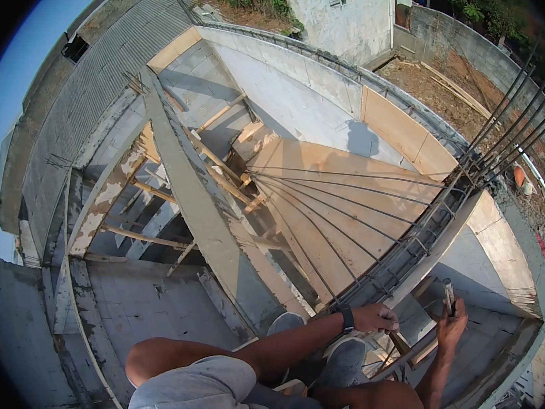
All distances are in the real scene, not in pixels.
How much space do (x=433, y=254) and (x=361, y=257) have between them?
29.4cm

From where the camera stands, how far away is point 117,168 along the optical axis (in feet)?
4.011

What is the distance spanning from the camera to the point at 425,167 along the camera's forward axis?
71.9cm

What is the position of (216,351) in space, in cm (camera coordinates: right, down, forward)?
(-10.8, 26.9, 30.6)

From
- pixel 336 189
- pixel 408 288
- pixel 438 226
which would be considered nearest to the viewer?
pixel 408 288

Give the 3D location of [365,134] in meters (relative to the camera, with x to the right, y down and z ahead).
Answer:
(0.504, -0.390, 1.022)

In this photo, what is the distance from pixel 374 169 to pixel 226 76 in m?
2.585

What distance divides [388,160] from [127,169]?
1.757 meters

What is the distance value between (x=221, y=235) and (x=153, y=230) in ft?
7.786

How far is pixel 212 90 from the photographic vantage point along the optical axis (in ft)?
8.897

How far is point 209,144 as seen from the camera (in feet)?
11.448

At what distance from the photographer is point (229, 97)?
2.926m

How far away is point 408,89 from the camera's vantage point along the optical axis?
3.890 metres

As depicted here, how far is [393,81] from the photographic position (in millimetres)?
4172

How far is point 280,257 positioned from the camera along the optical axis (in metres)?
2.076

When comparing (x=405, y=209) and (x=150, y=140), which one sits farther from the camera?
(x=150, y=140)

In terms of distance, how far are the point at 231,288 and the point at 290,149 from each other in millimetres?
1930

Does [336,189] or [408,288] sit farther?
[336,189]

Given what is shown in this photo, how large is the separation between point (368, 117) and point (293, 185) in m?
0.829

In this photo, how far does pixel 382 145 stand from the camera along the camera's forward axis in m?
0.932

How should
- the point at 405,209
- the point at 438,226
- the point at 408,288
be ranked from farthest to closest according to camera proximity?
the point at 405,209 > the point at 438,226 > the point at 408,288

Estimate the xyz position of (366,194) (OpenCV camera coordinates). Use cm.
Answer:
(46.2, -5.1, 95.7)

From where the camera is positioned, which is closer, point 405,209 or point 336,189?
point 405,209
